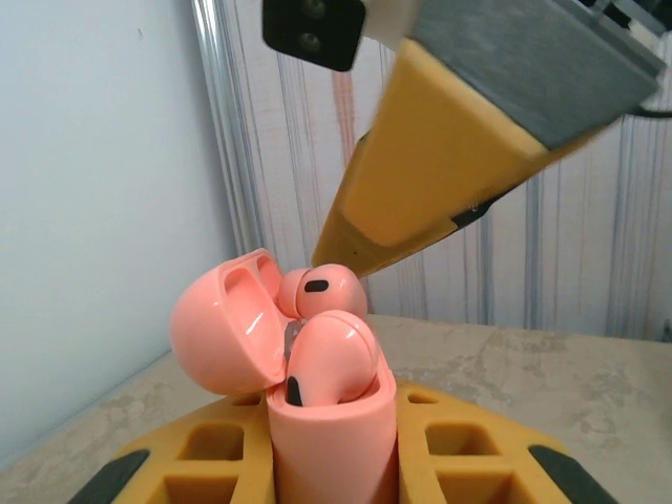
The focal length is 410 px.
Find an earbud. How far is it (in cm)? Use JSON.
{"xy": [332, 366], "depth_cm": 6.5}
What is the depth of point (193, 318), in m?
0.064
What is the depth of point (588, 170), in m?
0.579
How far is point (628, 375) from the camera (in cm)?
48.4
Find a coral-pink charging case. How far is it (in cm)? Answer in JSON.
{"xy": [227, 324], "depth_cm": 6.3}
